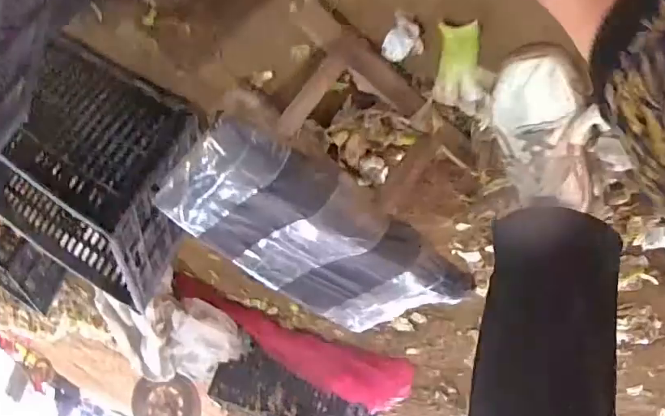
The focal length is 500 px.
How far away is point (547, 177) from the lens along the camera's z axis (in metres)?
0.463

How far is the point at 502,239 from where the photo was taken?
0.457 m

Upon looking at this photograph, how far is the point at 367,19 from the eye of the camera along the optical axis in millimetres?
498

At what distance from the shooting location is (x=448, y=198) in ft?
2.221

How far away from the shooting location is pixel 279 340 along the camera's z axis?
1333mm

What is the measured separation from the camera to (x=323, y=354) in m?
1.304

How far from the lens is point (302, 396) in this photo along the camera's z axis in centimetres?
128.2

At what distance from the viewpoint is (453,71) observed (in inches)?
19.66

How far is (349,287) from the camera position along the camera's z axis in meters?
0.521

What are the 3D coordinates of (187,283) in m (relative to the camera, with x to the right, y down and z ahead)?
(-0.383, 0.191, 1.243)

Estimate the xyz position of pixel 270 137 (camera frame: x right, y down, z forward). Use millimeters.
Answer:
(-51, -54, 397)
